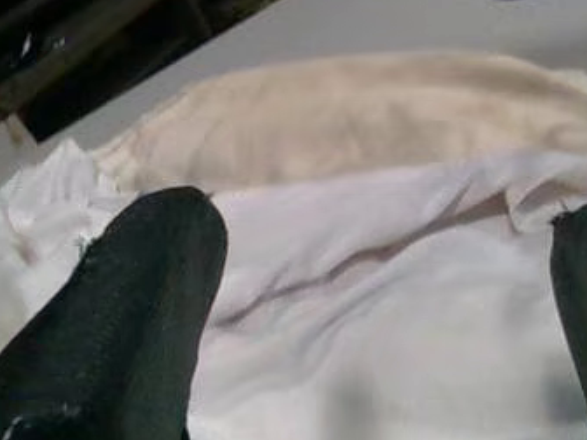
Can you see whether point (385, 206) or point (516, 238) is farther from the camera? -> point (385, 206)
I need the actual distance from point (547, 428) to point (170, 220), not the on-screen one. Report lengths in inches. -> 5.1
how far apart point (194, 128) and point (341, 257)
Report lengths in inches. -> 7.3
